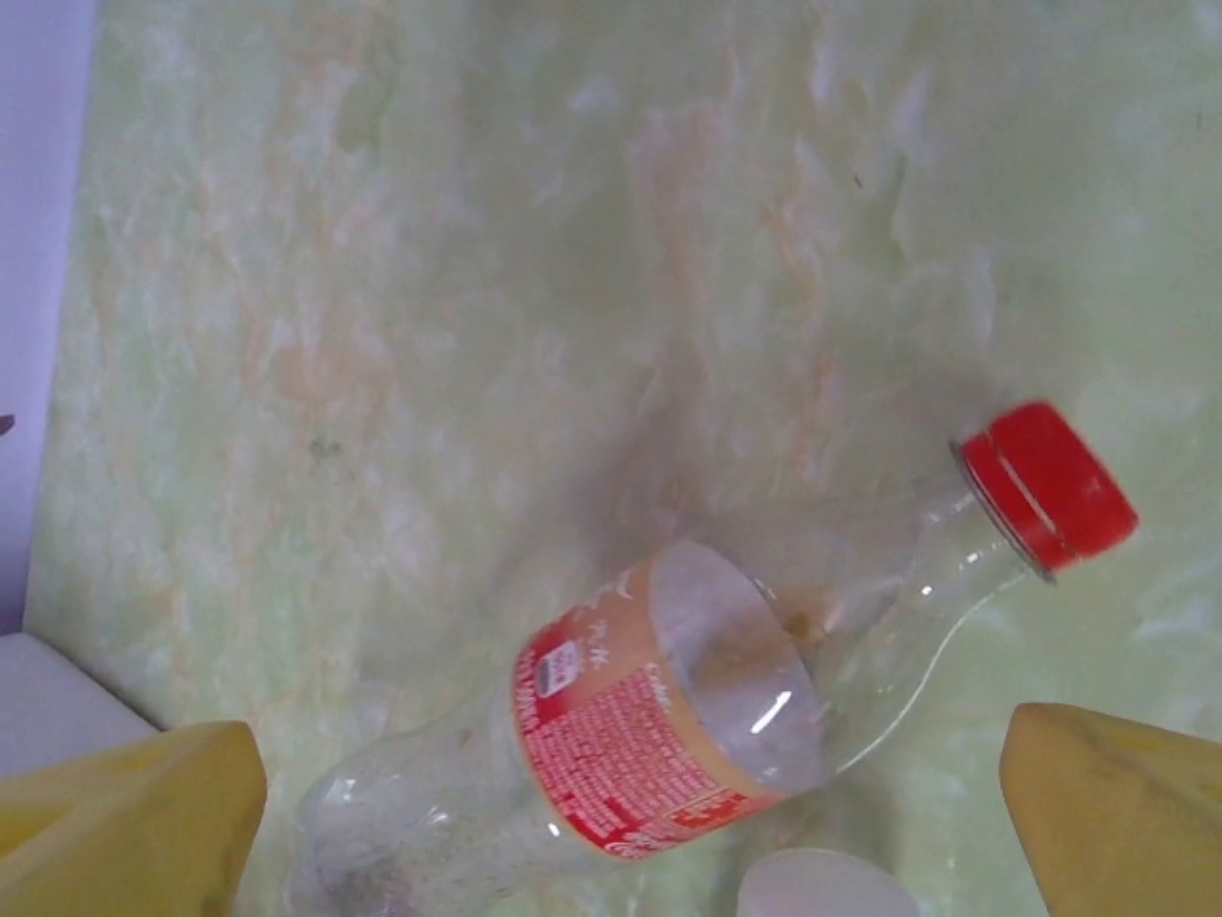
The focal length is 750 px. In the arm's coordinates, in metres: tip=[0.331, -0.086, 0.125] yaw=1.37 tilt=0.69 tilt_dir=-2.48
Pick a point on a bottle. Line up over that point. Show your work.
Bottle: pixel (736, 692)
Where the gripper would land: (862, 595)
Error right in the picture ≈ -0.015 m
Error up in the picture ≈ -0.014 m
Picture right, in the arm's axes = (cos(yaw), sin(yaw)) = (cos(1.37), sin(1.37)) = (0.199, 0.980)
Picture up, in the arm's axes = (-sin(yaw), cos(yaw)) = (-0.980, 0.199)
Move = error right · picture right + error up · picture up = -0.015 · (0.199, 0.980) + (-0.014) · (-0.980, 0.199) = (0.011, -0.017) m
New position = tip + move = (0.331, -0.086) + (0.011, -0.017) = (0.342, -0.103) m
Length of the move = √(0.011² + (-0.017)²) = 0.02025 m
Lined up already (within 0.02 m)? 0.02025 ≥ 0.02, so no
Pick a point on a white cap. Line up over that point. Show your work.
White cap: pixel (791, 883)
Where the gripper would land: (862, 595)
Error right in the picture ≈ -0.013 m
Error up in the picture ≈ -0.067 m
Picture right, in the arm's axes = (cos(yaw), sin(yaw)) = (cos(1.37), sin(1.37)) = (0.199, 0.980)
Picture up, in the arm's axes = (-sin(yaw), cos(yaw)) = (-0.980, 0.199)
Move = error right · picture right + error up · picture up = -0.013 · (0.199, 0.980) + (-0.067) · (-0.980, 0.199) = (0.063, -0.026) m
New position = tip + move = (0.331, -0.086) + (0.063, -0.026) = (0.394, -0.112) m
Length of the move = √(0.063² + (-0.026)²) = 0.068 m
Lined up already (within 0.02 m)? 0.068 ≥ 0.02, so no
